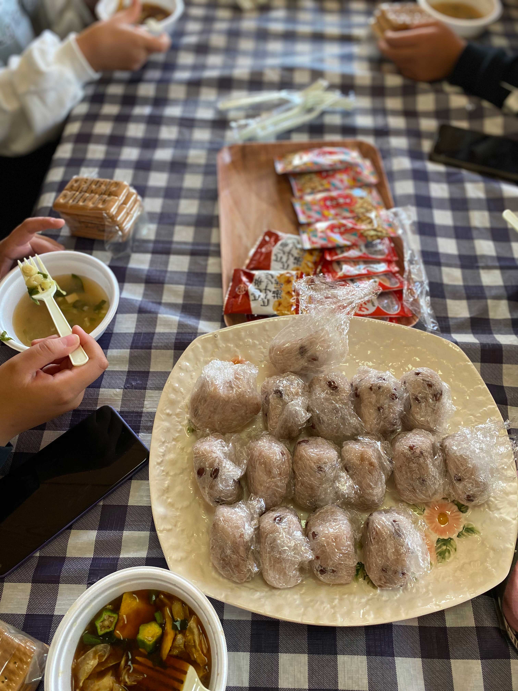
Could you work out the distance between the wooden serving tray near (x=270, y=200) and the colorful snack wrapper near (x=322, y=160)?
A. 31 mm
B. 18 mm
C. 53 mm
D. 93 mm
D

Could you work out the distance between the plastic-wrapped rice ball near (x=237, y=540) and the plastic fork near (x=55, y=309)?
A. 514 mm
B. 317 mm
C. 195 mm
B

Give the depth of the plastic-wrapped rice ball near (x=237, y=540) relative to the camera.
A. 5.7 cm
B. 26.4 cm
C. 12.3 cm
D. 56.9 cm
D

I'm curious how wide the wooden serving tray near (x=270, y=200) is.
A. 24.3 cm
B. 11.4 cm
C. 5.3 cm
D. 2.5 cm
A

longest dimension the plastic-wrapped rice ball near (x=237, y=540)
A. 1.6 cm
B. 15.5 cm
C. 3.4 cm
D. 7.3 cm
D

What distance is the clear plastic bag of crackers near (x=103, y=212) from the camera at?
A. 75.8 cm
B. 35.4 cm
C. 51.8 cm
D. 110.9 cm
A

